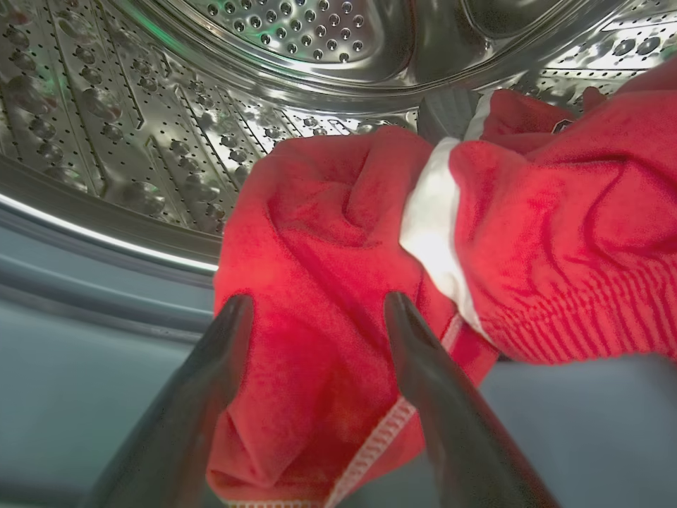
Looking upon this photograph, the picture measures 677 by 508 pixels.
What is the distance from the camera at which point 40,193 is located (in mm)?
121

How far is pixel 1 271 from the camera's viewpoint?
0.103 meters

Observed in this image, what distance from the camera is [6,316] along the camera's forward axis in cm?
9.9

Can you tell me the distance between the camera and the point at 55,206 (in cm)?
12.1

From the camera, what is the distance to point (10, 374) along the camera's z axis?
9.2cm

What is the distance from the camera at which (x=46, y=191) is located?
123 mm

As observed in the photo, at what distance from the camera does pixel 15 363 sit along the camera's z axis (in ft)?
0.310

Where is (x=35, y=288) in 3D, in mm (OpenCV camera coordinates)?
(-107, 12, 111)

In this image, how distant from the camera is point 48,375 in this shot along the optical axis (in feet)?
0.316

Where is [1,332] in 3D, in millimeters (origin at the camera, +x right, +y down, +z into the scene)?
(-105, 24, 96)

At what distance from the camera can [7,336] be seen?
3.79 inches
